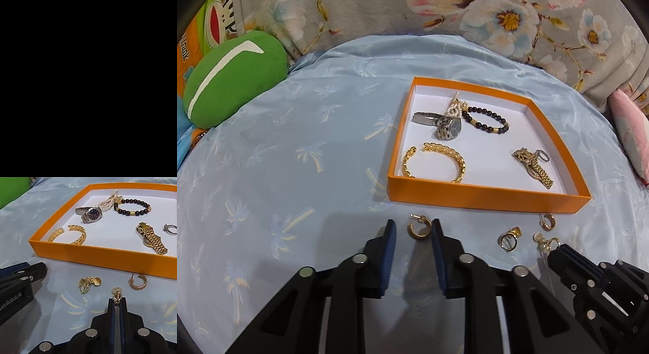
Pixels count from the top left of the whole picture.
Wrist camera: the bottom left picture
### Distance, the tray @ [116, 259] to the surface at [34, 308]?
0.106 metres

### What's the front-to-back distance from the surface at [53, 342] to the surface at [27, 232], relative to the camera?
0.160 metres

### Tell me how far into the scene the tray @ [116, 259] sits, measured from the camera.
0.149 metres

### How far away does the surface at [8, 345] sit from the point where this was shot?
0.132 metres

